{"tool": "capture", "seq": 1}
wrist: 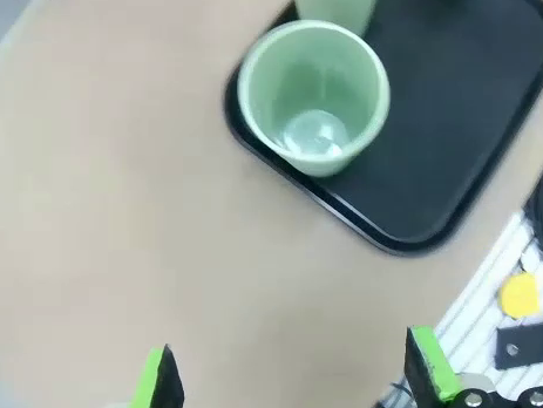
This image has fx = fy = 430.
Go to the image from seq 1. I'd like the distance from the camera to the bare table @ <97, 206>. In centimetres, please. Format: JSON {"estimate_cm": 42.6}
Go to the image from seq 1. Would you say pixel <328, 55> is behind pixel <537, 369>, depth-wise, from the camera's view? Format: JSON {"estimate": false}
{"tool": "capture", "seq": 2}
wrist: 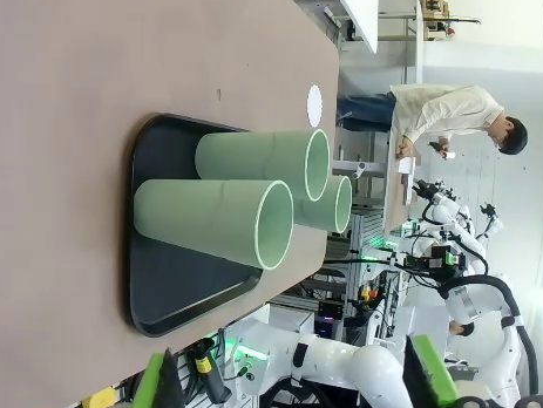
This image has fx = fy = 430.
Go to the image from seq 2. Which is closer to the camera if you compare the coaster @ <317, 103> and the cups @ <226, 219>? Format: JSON {"estimate": "cups"}
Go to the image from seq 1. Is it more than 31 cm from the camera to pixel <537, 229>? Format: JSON {"estimate": true}
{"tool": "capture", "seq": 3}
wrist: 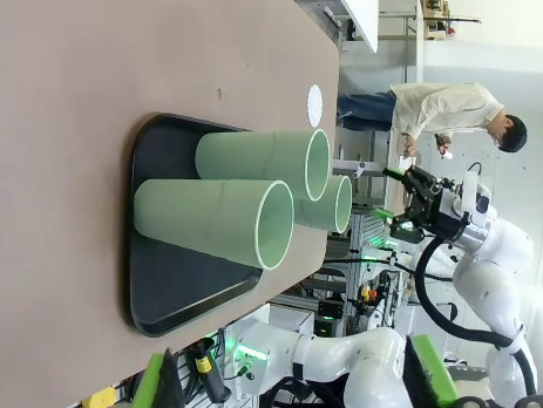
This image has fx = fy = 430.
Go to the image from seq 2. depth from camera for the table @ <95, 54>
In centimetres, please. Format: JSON {"estimate_cm": 37.2}
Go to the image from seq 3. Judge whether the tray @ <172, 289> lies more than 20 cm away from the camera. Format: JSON {"estimate": true}
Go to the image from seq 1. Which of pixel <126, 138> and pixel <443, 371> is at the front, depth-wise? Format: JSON {"estimate": "pixel <443, 371>"}
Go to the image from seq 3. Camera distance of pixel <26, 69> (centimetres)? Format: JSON {"estimate_cm": 30.4}
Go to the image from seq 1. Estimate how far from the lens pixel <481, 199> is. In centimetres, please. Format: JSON {"estimate_cm": 37.9}
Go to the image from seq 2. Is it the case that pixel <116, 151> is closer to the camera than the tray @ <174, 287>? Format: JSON {"estimate": true}
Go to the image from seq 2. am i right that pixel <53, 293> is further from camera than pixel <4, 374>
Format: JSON {"estimate": true}
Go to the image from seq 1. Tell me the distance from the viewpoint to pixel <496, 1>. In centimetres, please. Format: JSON {"estimate_cm": 38.8}
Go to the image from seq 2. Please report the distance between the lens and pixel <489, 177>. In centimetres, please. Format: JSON {"estimate_cm": 462.0}
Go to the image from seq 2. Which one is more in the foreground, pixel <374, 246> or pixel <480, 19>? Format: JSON {"estimate": "pixel <374, 246>"}
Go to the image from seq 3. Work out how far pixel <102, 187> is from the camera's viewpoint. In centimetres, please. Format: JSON {"estimate_cm": 40.6}
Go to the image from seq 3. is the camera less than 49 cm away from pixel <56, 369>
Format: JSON {"estimate": true}
